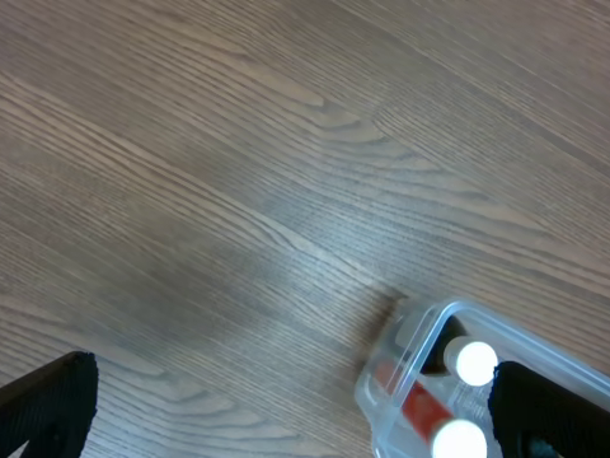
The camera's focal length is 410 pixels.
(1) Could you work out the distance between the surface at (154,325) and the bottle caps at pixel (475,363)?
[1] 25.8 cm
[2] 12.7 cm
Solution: 1
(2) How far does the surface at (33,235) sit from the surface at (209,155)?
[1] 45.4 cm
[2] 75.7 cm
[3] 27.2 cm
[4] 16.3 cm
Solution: 4
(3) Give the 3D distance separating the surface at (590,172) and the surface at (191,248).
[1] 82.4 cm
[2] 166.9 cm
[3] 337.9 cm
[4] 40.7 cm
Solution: 4
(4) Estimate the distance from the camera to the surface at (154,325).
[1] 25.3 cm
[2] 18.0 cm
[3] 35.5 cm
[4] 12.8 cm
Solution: 3
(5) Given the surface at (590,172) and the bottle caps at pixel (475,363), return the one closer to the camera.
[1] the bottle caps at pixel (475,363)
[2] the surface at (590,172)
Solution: 1
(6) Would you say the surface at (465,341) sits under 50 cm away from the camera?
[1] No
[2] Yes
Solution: 2
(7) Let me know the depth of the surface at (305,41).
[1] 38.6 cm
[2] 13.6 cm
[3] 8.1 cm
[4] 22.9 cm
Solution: 1
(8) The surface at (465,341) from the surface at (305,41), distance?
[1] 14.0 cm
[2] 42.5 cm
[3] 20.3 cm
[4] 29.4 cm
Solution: 4
